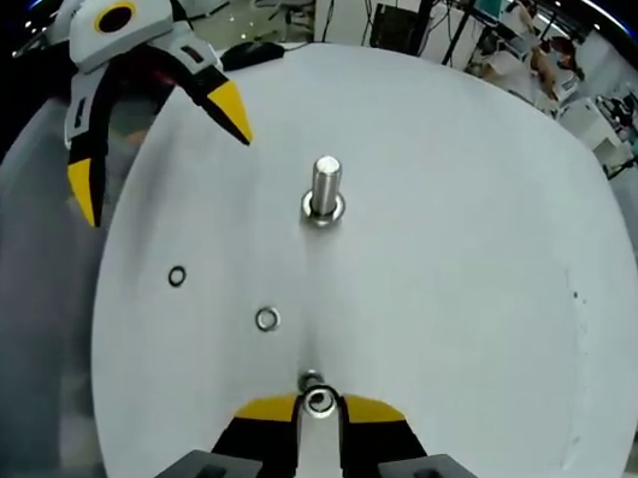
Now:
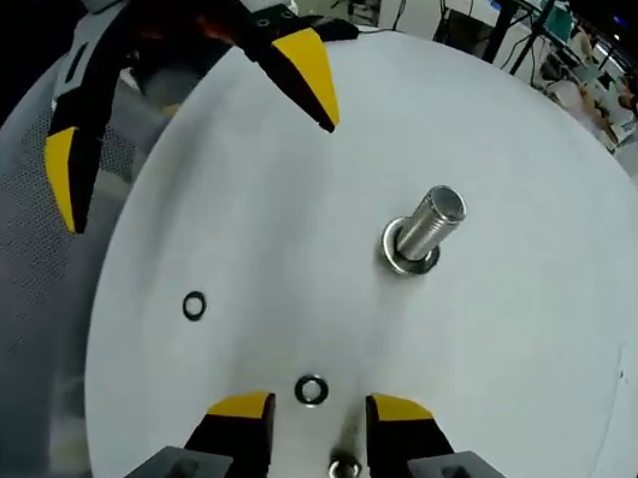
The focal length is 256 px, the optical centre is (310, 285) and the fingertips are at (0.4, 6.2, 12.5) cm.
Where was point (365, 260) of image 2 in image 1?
[294, 220]
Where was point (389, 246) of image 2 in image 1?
[307, 208]
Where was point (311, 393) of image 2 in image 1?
[266, 321]
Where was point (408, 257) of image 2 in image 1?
[322, 212]
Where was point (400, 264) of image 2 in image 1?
[318, 219]
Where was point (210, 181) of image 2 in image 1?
[178, 185]
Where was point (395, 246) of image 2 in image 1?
[311, 207]
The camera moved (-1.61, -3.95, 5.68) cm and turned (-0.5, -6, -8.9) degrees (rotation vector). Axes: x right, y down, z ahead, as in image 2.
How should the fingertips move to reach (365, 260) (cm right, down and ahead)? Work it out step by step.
Match in image 1: (294, 220)
Lens distortion: small
With the camera's turn undone = (294, 220) rotated by (0.5, 6, 8.9) degrees = (331, 218)
Disparity in y = 218 - 260 = -42 px
Pixels from centre = 218 - 285 = -67 px
Depth = (focal length * move down - pixels from centre * move ahead) / disparity = (256 * (-3.95) - (-67) * 5.68) / (-42) = (-1011.2 - (-380.56)) / (-42) = -630.64 / (-42) = 15.0 cm
Right of the camera = (x - centre x) * depth / focal length = (365 - 310) * 15.0 / 256 = 3.2 cm
Down from the camera = (y - centre y) * depth / focal length = (260 - 285) * 15.0 / 256 = -1.5 cm
Offset = (right, down, depth) - fingertips = (3.2, -1.5, 15.0) - (0.4, 6.2, 12.5) = (2.8, -7.7, 2.5) cm
Is that point where the fingertips would close? no
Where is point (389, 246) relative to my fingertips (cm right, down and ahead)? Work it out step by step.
Match in image 1: (307, 208)
Lens distortion: small
With the camera's turn undone = (307, 208) rotated by (0.5, 6, 8.9) degrees = (346, 208)
Disparity in x = 346 - 389 = -43 px
Pixels from centre = 346 - 310 = 36 px
Depth = (focal length * move right - pixels from centre * move ahead) / disparity = (256 * (-1.61) - 36 * 5.68) / (-43) = (-412.16 - 204.48) / (-43) = -616.64 / (-43) = 14.3 cm
Right of the camera: about 4.6 cm
Down from the camera: about -2.3 cm
Offset = (right, down, depth) - fingertips = (4.6, -2.3, 14.3) - (0.4, 6.2, 12.5) = (4.2, -8.5, 1.8) cm
Is that point where the fingertips would close? no
